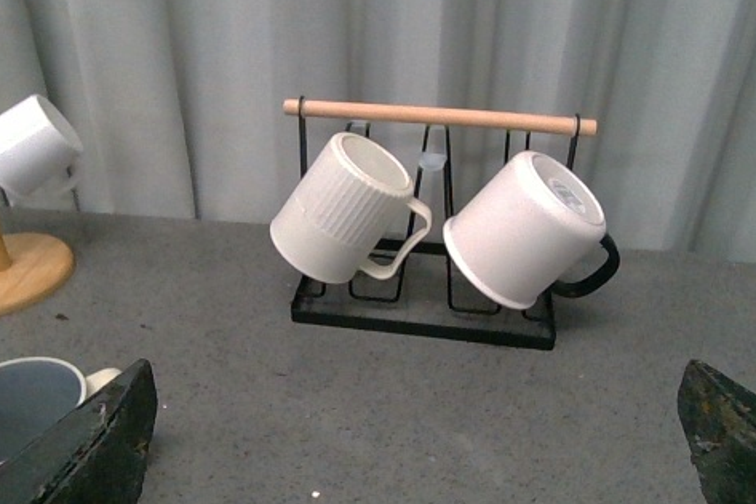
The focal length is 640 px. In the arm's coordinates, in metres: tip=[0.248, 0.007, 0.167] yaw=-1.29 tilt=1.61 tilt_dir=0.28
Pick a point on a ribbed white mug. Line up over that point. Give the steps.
Ribbed white mug: at (344, 215)
Where the gripper would land: below the image
Offset right in the image ≈ -0.020 m
Offset up in the image ≈ 0.352 m
Image right, in the arm's axes = (cos(yaw), sin(yaw)) = (cos(-1.29), sin(-1.29)) = (0.277, -0.961)
Image up, in the arm's axes = (-sin(yaw), cos(yaw)) = (0.961, 0.277)
Move = offset right × image right + offset up × image up = -0.020 × (0.277, -0.961) + 0.352 × (0.961, 0.277) = (0.333, 0.117) m
Target = tip + move = (0.248, 0.007) + (0.333, 0.117) = (0.581, 0.124) m
Length of the move = √(0.333² + 0.117²) = 0.353 m
Lined up before the move (within 0.02 m)? 0.353 ≥ 0.02, so no
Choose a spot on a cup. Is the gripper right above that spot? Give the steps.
Cup: at (2, 415)
Where the gripper would land: below the image
Offset right in the image ≈ -0.224 m
Offset up in the image ≈ 0.203 m
Image right, in the arm's axes = (cos(yaw), sin(yaw)) = (cos(-1.29), sin(-1.29)) = (0.277, -0.961)
Image up, in the arm's axes = (-sin(yaw), cos(yaw)) = (0.961, 0.277)
Move = offset right × image right + offset up × image up = -0.224 × (0.277, -0.961) + 0.203 × (0.961, 0.277) = (0.133, 0.271) m
Target = tip + move = (0.248, 0.007) + (0.133, 0.271) = (0.381, 0.278) m
Length of the move = √(0.133² + 0.271²) = 0.302 m
Lined up (within 0.02 m)? 0.302 ≥ 0.02, so no
